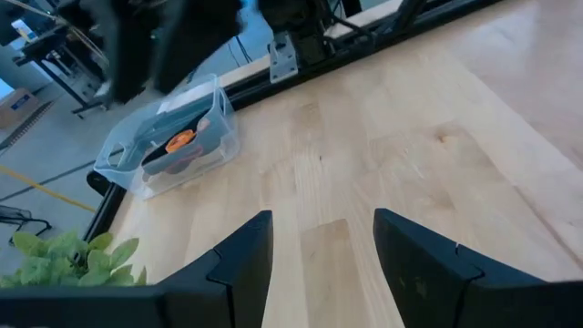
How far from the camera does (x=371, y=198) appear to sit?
0.28 meters

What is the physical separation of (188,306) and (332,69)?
0.47 metres

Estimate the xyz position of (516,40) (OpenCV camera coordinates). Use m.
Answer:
(0.266, -0.152, 0.350)

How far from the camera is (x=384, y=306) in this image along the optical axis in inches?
8.54

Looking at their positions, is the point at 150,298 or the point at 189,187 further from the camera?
the point at 189,187

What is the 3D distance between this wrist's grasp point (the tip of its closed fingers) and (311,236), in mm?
181

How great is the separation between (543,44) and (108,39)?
430 mm

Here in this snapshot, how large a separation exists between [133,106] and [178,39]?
146.47 inches

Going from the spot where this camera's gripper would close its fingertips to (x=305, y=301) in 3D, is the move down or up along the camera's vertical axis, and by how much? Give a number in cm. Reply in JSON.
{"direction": "down", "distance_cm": 9.2}

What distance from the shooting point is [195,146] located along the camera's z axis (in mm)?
399

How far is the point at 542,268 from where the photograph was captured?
194 millimetres

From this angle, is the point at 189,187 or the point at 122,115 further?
the point at 122,115

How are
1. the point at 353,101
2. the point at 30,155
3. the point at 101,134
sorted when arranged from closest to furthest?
the point at 353,101
the point at 101,134
the point at 30,155

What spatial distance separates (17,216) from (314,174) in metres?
2.92

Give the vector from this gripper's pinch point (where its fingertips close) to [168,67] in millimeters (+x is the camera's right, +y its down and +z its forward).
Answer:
(-87, -80, 70)

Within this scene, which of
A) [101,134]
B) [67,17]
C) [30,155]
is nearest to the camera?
[67,17]

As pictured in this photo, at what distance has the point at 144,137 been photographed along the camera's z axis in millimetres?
551

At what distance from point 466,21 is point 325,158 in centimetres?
29.7

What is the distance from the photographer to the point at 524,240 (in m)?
0.21

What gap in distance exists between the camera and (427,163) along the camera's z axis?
0.29 m

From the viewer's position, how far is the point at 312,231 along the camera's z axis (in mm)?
287

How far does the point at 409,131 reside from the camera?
323 mm

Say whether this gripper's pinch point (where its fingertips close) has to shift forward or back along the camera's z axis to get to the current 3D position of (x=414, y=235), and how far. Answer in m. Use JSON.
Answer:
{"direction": "back", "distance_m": 0.030}

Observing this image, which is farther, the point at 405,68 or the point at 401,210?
the point at 405,68

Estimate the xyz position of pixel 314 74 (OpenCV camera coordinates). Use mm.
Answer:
(34, -151, 479)

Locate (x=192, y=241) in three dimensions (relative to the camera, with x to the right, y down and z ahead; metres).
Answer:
(-0.118, 0.087, 0.344)

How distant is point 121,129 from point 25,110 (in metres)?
5.58
